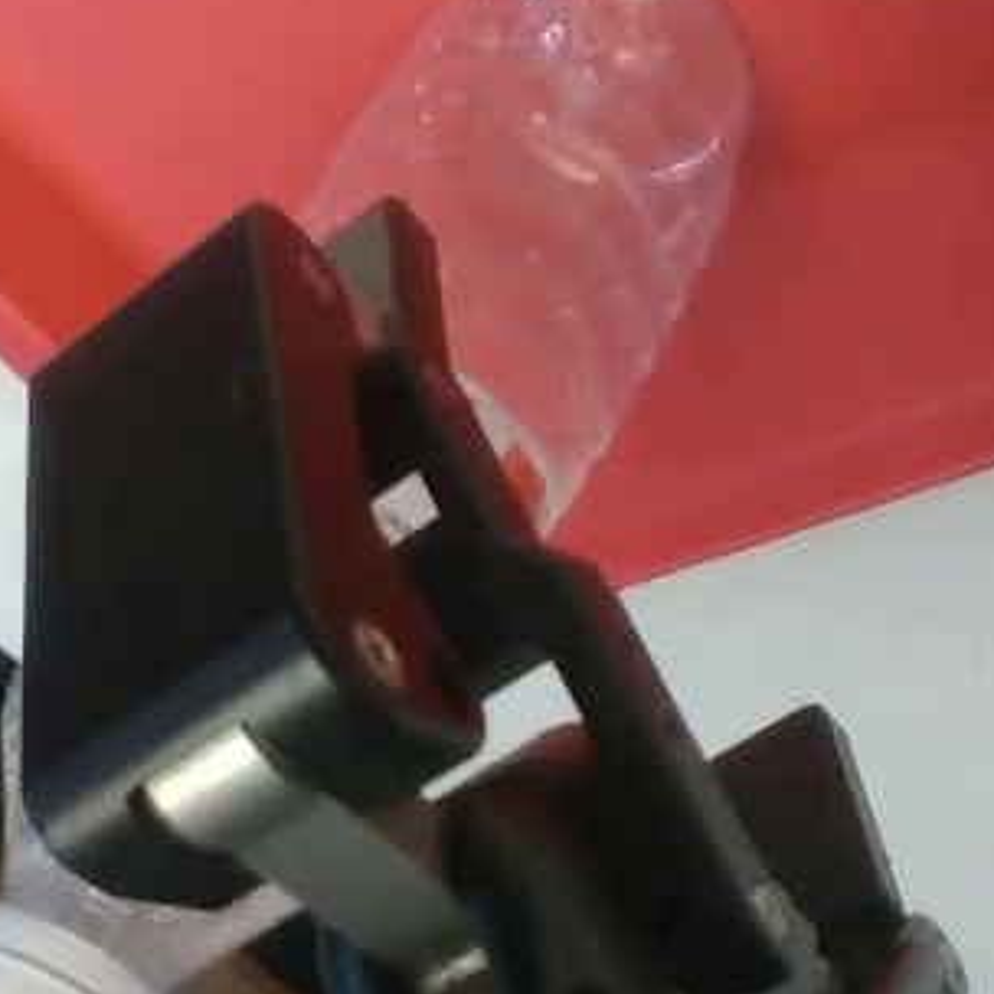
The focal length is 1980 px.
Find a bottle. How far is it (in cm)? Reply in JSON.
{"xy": [583, 181], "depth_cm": 33.0}
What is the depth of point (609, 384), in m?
0.327
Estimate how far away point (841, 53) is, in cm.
35.4
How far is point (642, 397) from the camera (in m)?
0.448
